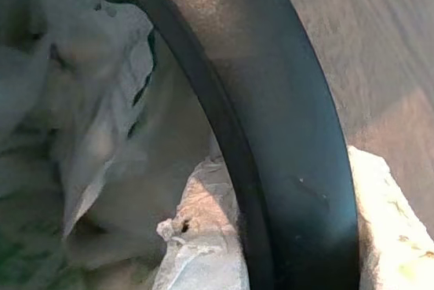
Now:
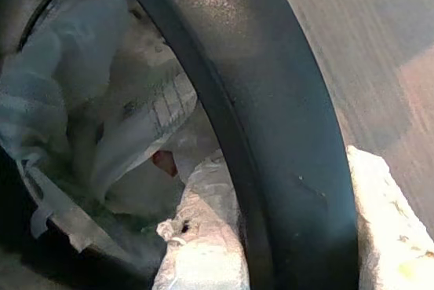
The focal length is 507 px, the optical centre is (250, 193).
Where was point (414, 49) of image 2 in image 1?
out of view
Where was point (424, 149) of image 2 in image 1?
out of view
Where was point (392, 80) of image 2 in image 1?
out of view
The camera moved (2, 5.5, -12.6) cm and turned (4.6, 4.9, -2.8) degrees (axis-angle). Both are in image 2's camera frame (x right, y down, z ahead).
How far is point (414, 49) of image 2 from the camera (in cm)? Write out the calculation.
In image 1: out of view, so can't triangulate
Depth ~ 72.4 cm
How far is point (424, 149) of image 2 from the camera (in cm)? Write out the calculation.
In image 1: out of view, so can't triangulate
Depth ~ 75.3 cm
